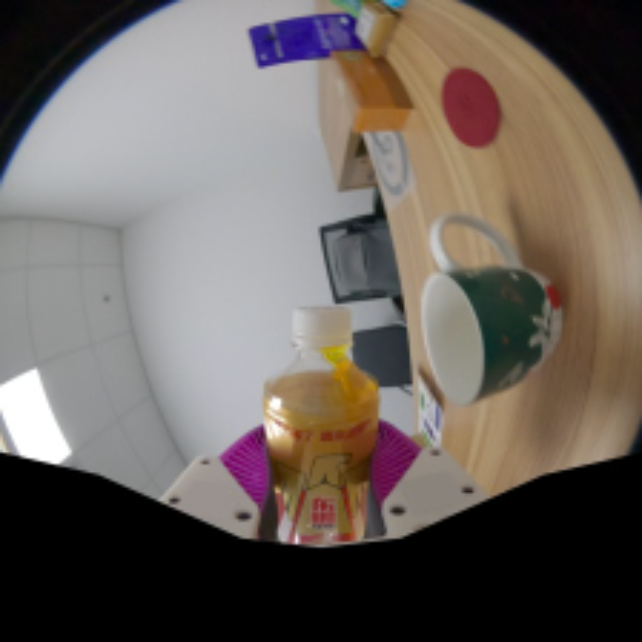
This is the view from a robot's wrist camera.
[INFO] viewer distance to the surface at (x=144, y=428): 5 ft
[INFO] viewer distance to the surface at (x=288, y=299): 5 ft
[INFO] viewer distance to the surface at (x=179, y=224): 5 ft
